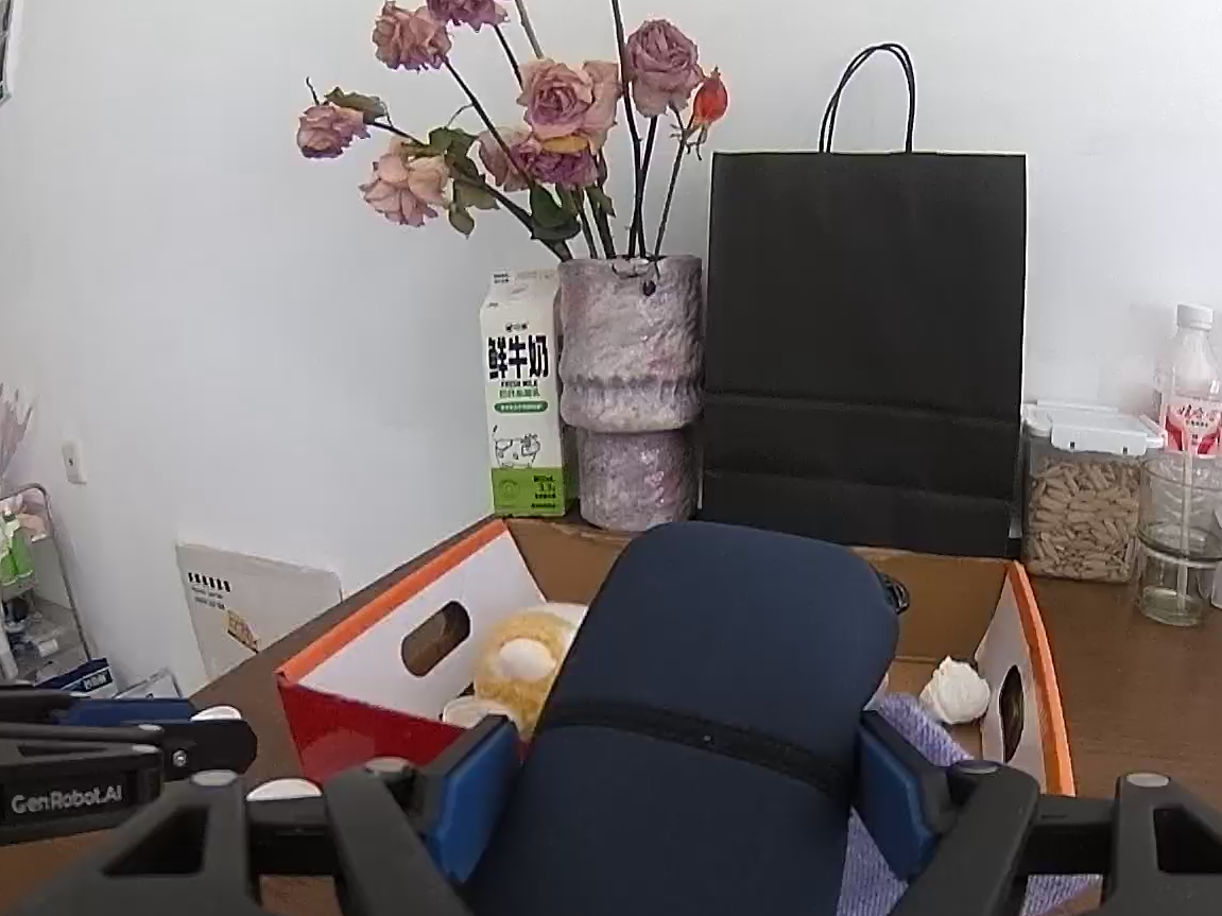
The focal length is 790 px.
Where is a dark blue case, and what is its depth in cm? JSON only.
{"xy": [735, 678], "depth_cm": 12.4}
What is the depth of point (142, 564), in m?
1.260
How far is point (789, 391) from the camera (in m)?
0.626
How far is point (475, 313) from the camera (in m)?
0.833
